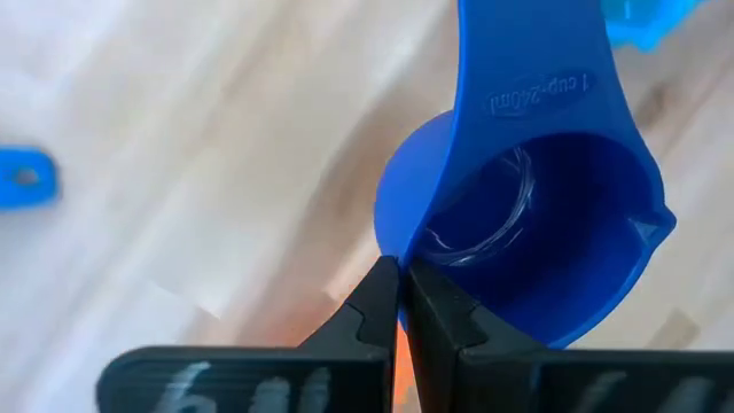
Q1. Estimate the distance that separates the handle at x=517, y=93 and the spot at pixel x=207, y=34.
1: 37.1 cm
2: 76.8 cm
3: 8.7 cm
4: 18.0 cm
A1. 4

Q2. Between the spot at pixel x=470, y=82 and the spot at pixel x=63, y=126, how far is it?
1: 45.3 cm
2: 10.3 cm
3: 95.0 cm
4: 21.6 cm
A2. 4

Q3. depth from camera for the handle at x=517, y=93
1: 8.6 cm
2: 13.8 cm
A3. 1

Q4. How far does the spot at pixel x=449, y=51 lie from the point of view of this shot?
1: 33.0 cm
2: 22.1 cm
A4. 2

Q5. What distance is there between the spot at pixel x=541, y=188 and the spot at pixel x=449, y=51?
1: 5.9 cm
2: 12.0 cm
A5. 2

